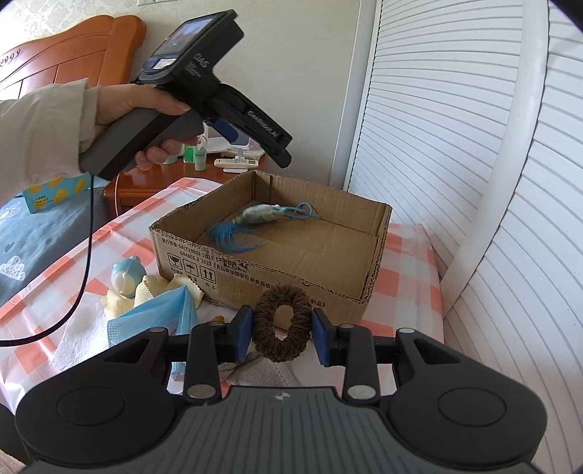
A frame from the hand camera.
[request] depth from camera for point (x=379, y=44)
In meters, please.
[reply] 0.696 m.
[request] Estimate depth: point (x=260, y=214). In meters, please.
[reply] 0.421 m.
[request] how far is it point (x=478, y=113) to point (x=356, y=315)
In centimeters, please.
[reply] 40.1 cm.
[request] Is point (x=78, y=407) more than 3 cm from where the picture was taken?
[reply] Yes.
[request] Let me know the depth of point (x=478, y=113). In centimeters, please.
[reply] 32.2 cm.
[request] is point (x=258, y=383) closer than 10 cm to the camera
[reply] No.
